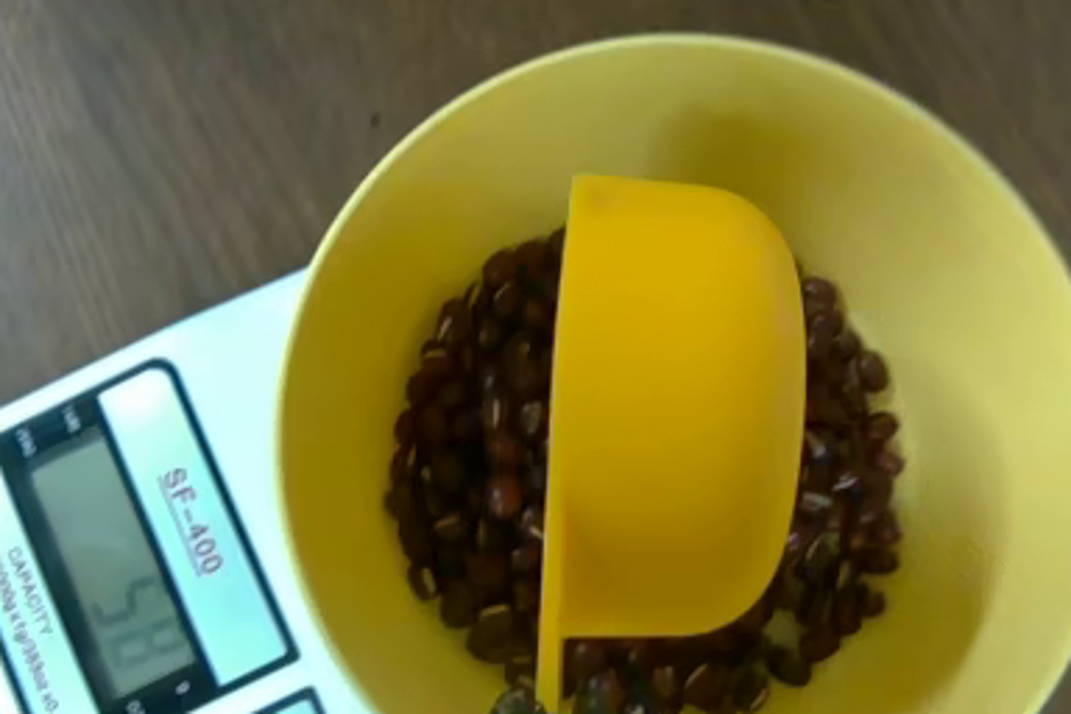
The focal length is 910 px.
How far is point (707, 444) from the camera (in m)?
0.106
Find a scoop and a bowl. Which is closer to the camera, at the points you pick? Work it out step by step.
Scoop: at (679, 355), depth ≈ 10.7 cm
Bowl: at (723, 112), depth ≈ 14.7 cm
Comparison: 10.7 < 14.7
Answer: scoop
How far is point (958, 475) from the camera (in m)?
0.155
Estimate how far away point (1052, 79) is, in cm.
23.7
